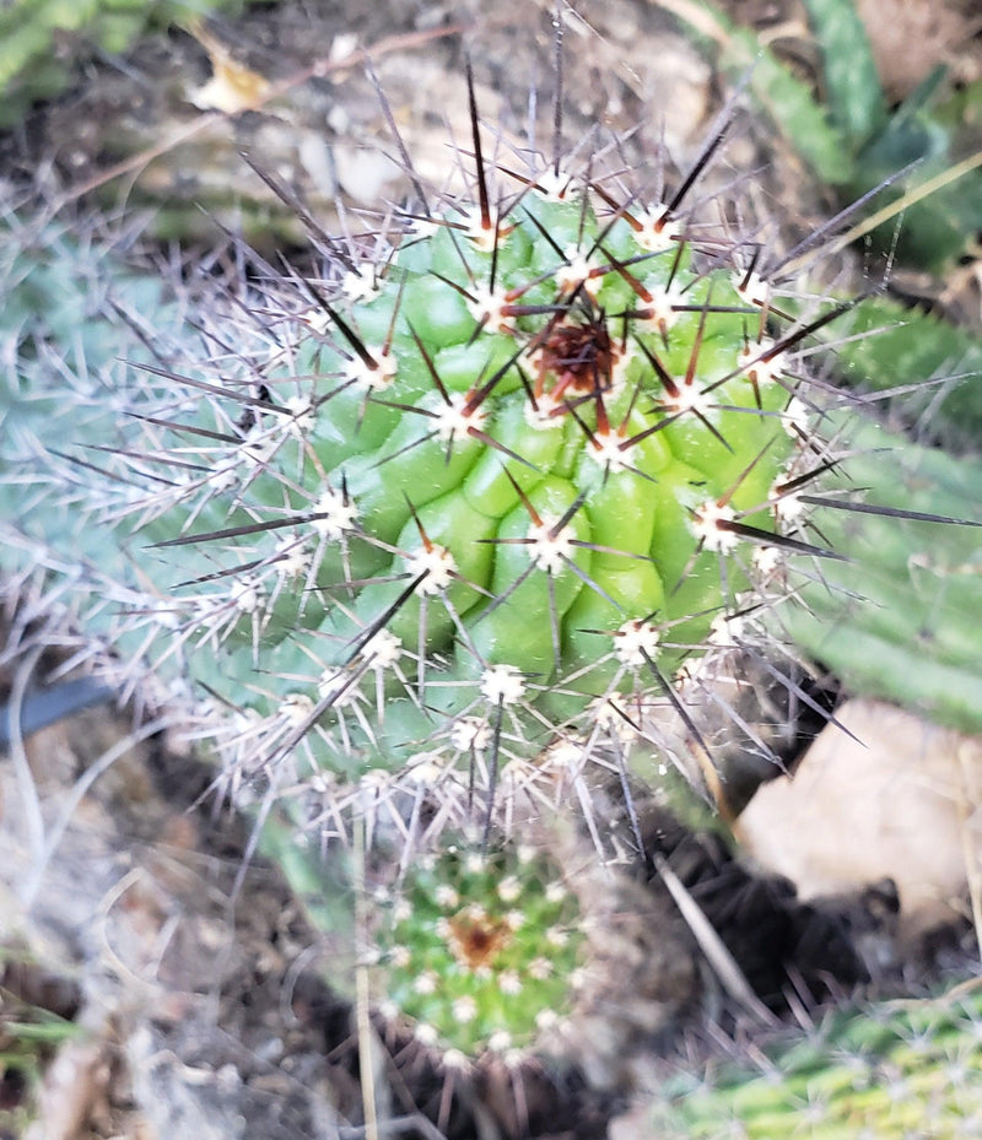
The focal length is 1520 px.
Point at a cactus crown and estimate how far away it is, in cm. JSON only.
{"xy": [475, 482], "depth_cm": 15.5}
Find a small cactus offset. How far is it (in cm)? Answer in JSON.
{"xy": [480, 949], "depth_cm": 22.1}
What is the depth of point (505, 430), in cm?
15.5
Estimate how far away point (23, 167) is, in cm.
24.4
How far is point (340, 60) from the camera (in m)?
0.244
